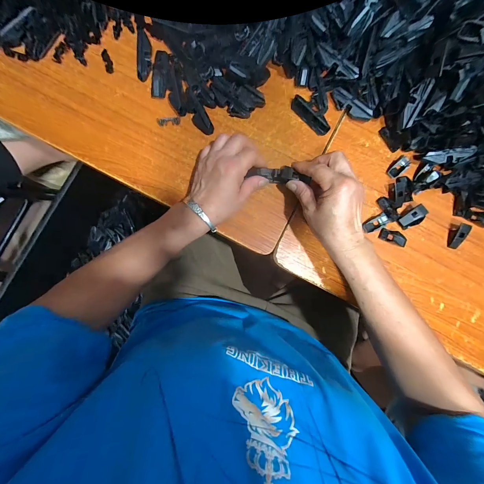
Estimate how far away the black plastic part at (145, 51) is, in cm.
36.1
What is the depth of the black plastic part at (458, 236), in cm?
36.4
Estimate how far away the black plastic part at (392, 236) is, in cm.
36.5
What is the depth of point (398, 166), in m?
0.37
